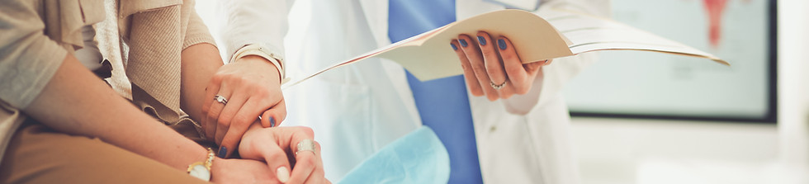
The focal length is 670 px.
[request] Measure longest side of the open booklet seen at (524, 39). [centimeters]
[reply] 40.0 cm
